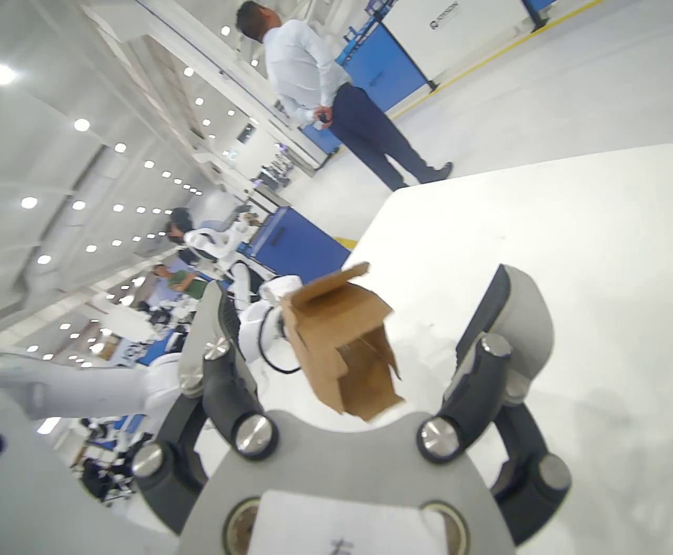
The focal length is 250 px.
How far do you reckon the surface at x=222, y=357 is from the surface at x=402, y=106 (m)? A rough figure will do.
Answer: 5.0
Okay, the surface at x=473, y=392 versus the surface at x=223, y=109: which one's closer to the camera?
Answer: surface at x=473, y=392
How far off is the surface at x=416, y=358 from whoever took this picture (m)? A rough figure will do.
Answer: 0.5
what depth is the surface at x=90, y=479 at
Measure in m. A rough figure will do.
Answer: 3.3
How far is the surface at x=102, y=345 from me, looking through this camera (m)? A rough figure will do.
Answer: 4.8
